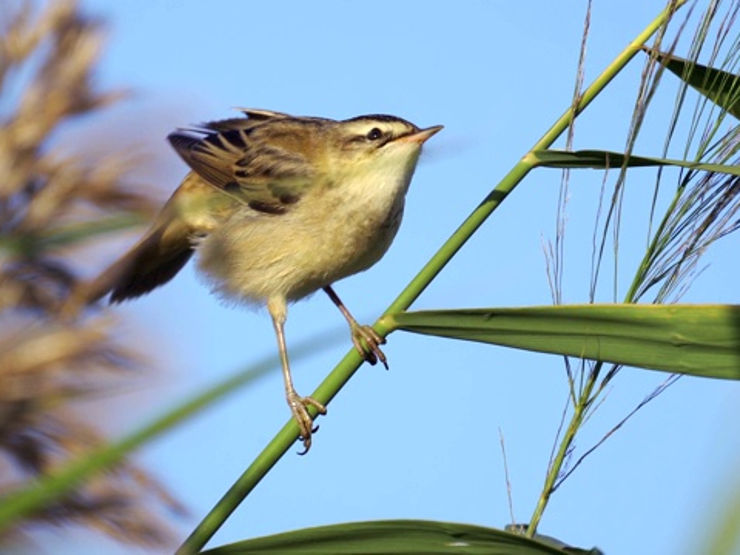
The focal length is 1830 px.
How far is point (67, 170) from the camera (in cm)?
31.2
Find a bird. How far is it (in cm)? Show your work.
Location: (276, 219)
Edge pixels: (85, 299), (440, 130)
Span in the image = sqrt((440 - 85)^2 + (299 - 130)^2) = 393 px
Real span ≈ 11.3 cm
Distance = focal length * real span / span in the image = 1830 * 11.3 / 393 = 52.6 cm
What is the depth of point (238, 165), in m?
0.533
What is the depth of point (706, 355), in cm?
34.0
